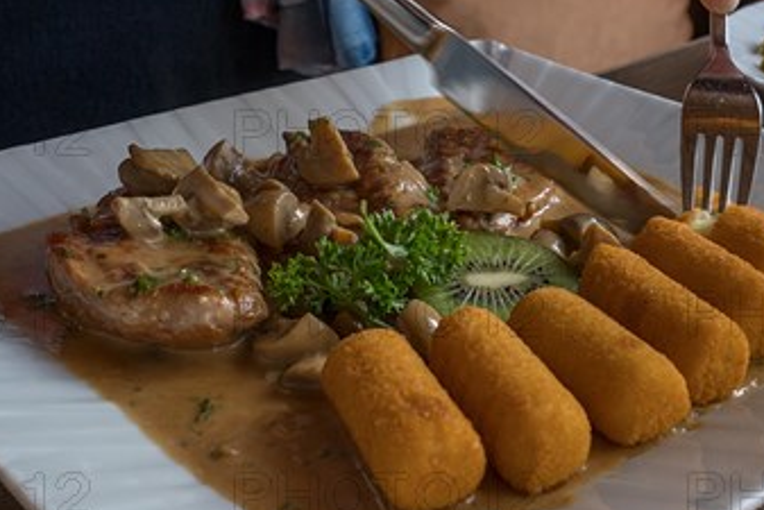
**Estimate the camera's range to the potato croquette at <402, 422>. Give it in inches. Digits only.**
19.0

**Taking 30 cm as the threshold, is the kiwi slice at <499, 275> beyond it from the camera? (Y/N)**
Y

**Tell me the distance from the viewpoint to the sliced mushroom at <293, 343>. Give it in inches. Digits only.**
21.8

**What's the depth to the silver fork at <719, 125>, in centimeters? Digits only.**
64.7

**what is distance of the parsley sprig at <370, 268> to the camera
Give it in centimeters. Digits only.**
57.3

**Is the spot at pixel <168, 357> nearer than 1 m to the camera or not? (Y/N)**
Y

